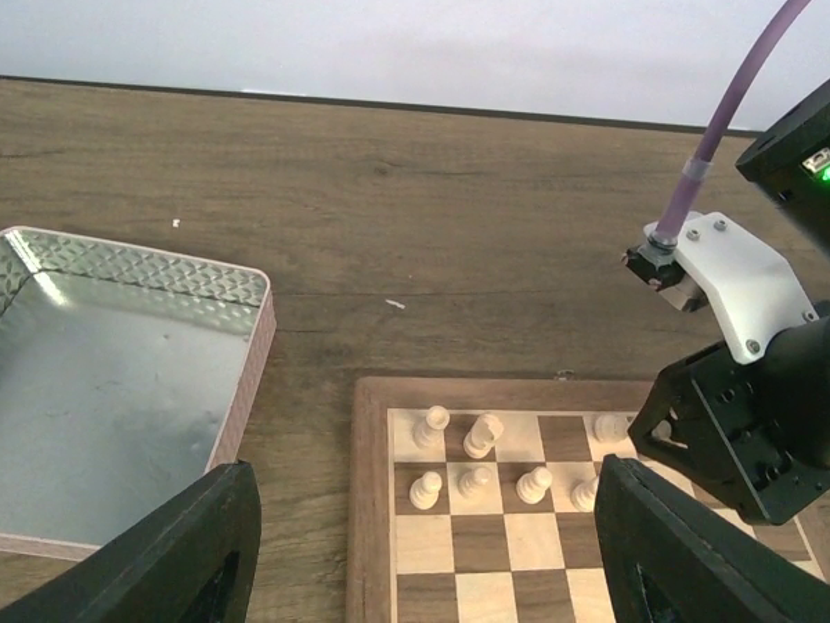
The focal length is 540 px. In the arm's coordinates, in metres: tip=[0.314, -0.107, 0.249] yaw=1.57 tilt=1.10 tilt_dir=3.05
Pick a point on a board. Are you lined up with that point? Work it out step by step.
Board: at (490, 557)
Spot straight below the gripper: below the image
Error right in the image ~ 0.066 m
Error up in the image ~ 0.034 m
Image right, in the arm's axes = (cos(yaw), sin(yaw)) = (cos(1.57), sin(1.57)) = (0.001, 1.000)
Image up, in the arm's axes = (-sin(yaw), cos(yaw)) = (-1.000, 0.001)
Move = error right * image right + error up * image up = 0.066 * (0.001, 1.000) + 0.034 * (-1.000, 0.001) = (-0.034, 0.066) m
New position = tip + move = (0.314, -0.107) + (-0.034, 0.066) = (0.280, -0.041) m
Distance to move = sqrt((-0.034)**2 + 0.066**2) = 0.074 m
Lined up (within 0.02 m)? 0.074 >= 0.02, so no
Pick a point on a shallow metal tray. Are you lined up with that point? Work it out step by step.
Shallow metal tray: at (123, 352)
Spot straight below the gripper: below the image
Error right in the image ~ -0.163 m
Error up in the image ~ 0.154 m
Image right, in the arm's axes = (cos(yaw), sin(yaw)) = (cos(1.57), sin(1.57)) = (0.001, 1.000)
Image up, in the arm's axes = (-sin(yaw), cos(yaw)) = (-1.000, 0.001)
Move = error right * image right + error up * image up = -0.163 * (0.001, 1.000) + 0.154 * (-1.000, 0.001) = (-0.154, -0.163) m
New position = tip + move = (0.314, -0.107) + (-0.154, -0.163) = (0.160, -0.270) m
Distance to move = sqrt((-0.154)**2 + (-0.163)**2) = 0.224 m
Lined up (within 0.02 m)? 0.224 >= 0.02, so no
